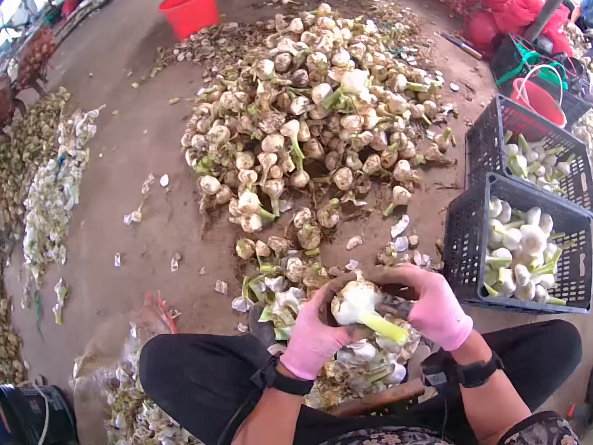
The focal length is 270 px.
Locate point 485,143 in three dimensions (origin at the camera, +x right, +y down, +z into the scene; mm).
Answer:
(551, -245, 632)

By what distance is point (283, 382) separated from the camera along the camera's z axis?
0.294 metres

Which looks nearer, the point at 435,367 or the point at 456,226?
the point at 435,367

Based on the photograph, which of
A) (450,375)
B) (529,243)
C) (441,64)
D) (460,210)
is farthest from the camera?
(441,64)

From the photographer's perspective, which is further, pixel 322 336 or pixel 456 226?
pixel 456 226

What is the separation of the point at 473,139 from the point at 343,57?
1.626 feet

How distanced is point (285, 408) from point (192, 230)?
24.60 inches

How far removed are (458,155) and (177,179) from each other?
0.947m

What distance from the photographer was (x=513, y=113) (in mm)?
589

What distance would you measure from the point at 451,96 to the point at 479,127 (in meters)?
0.238

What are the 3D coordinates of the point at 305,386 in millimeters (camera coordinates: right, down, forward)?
(3, 214, 306)

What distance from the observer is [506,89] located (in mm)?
772

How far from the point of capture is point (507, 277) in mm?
477

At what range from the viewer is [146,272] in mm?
769

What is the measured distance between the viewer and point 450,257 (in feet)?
2.113

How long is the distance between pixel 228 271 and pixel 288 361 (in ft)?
1.556

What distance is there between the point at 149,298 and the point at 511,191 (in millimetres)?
1034

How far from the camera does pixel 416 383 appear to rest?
1.397ft

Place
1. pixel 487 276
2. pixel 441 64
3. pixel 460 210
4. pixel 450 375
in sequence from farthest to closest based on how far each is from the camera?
1. pixel 441 64
2. pixel 460 210
3. pixel 487 276
4. pixel 450 375

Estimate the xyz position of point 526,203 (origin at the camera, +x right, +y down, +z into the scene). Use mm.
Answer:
(601, -55, 519)

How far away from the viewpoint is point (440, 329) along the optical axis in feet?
0.850

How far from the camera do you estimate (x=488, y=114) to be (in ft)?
2.019

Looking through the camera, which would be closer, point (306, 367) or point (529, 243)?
point (306, 367)
